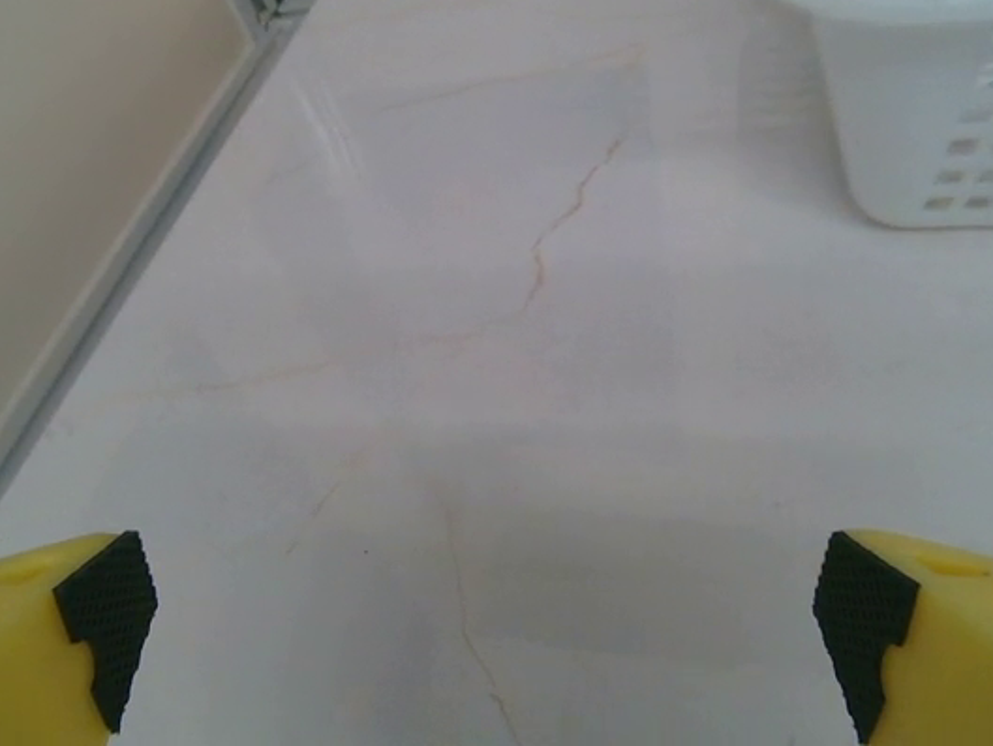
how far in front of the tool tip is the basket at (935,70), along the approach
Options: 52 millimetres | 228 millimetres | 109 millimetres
109 millimetres
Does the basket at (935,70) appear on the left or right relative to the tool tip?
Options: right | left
right
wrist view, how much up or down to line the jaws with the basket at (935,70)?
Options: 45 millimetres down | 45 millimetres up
45 millimetres up
